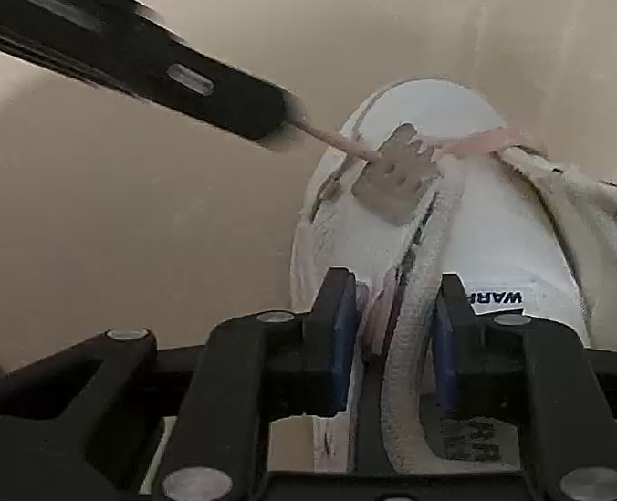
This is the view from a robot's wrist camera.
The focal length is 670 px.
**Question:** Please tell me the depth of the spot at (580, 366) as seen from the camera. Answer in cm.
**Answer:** 8.0 cm

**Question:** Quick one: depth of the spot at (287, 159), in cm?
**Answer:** 33.6 cm

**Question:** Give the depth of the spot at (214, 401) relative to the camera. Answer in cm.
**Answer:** 7.6 cm

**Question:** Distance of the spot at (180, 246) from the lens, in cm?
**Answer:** 29.2 cm

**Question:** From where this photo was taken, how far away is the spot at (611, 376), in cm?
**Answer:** 8.3 cm

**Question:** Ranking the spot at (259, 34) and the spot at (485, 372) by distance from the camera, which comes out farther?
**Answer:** the spot at (259, 34)

